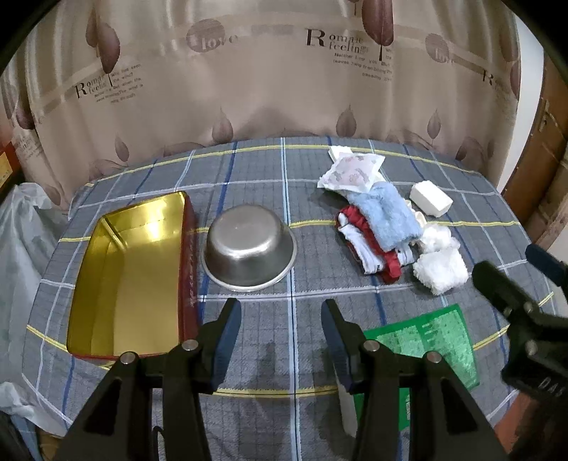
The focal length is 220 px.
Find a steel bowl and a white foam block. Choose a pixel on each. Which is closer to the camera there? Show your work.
Steel bowl: pixel (249, 251), depth ≈ 23.9 cm
White foam block: pixel (430, 199), depth ≈ 31.1 cm
Compare the depths: 23.9 < 31.1
Closer: steel bowl
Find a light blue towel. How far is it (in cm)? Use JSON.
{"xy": [393, 225], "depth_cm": 23.8}
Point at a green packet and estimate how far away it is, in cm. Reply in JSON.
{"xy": [440, 330], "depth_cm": 14.4}
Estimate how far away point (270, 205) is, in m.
0.338
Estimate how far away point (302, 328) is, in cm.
21.8
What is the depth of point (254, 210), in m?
0.274
